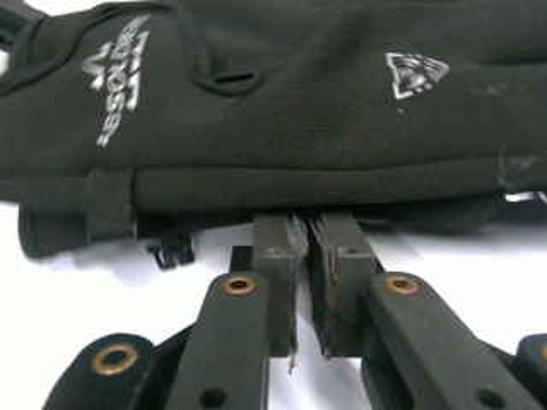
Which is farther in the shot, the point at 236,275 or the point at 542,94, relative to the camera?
the point at 542,94

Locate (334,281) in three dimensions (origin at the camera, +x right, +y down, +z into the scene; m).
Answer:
(0.013, 0.016, 0.080)

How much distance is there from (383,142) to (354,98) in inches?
0.56

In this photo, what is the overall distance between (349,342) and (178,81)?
0.272ft

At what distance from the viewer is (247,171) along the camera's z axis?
93 mm

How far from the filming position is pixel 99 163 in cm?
9.3

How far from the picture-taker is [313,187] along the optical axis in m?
0.094

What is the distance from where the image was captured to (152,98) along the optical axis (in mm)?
101

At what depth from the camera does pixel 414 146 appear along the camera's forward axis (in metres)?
0.094

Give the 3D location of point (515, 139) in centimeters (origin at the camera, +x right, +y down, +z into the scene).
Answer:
(6.1, -1.7, 9.5)

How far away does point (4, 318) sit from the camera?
0.450 ft

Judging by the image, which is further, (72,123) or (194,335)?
(72,123)

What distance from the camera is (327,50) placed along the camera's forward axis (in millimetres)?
105

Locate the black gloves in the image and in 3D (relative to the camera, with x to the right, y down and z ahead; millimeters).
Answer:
[289,111], at (4, -23, 93)

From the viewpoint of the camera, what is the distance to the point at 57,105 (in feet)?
0.335

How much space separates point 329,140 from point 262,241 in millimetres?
31

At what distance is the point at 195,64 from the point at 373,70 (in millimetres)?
52
